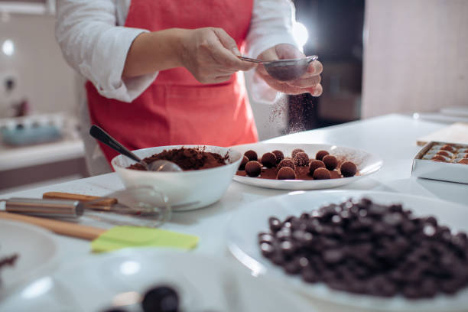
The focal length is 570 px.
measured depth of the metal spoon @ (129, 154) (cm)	82.0
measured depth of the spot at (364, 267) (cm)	60.1
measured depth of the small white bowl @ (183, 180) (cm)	74.3
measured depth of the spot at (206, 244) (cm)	70.1
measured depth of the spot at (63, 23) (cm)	109.4
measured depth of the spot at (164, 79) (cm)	115.9
